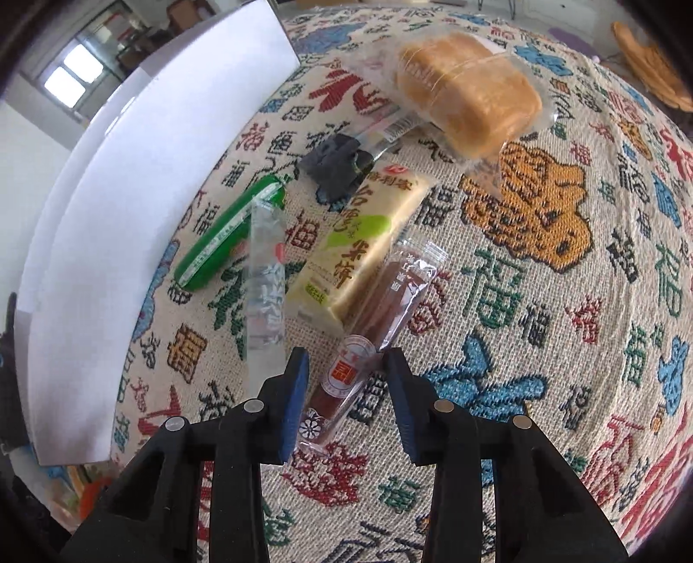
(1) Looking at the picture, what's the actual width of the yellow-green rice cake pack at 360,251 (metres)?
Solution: 0.031 metres
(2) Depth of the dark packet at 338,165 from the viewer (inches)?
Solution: 6.0 inches
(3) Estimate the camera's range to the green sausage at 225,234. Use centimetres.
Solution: 15.2 centimetres
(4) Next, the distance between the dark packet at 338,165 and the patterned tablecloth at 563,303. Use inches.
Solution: 6.1 inches
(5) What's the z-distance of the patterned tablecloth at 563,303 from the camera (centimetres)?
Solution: 10.8 centimetres
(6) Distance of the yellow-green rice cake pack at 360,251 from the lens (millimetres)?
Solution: 126 millimetres
